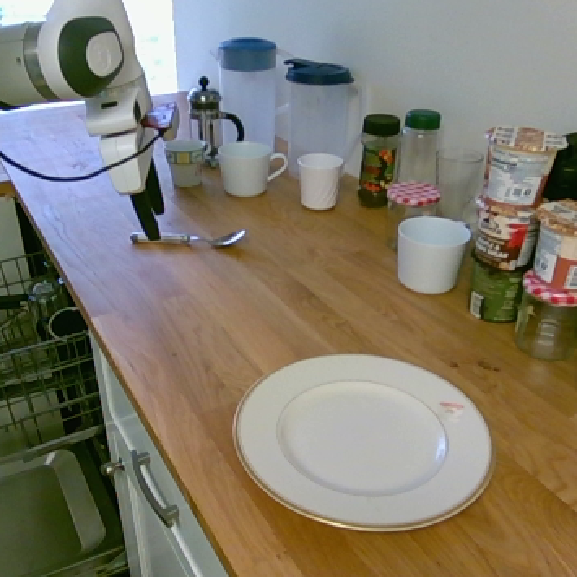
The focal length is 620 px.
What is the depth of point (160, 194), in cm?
97.9
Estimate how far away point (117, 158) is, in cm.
80.1
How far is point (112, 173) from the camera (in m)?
0.810
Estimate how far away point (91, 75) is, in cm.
71.6
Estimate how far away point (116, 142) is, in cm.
79.7
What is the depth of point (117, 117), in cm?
78.6
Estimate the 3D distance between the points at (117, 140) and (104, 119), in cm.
2.9
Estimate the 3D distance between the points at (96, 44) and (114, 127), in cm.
10.1
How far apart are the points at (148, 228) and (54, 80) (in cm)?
25.7
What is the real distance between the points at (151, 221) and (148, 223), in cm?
0.6
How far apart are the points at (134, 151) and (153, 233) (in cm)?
15.0
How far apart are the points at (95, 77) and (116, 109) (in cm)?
7.8
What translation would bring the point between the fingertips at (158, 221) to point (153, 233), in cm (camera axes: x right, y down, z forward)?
0.0, 2.4, -4.3
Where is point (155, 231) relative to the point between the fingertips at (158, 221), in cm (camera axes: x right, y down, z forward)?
0.3, 2.2, -4.5
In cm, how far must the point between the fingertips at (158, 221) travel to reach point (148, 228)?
5.4
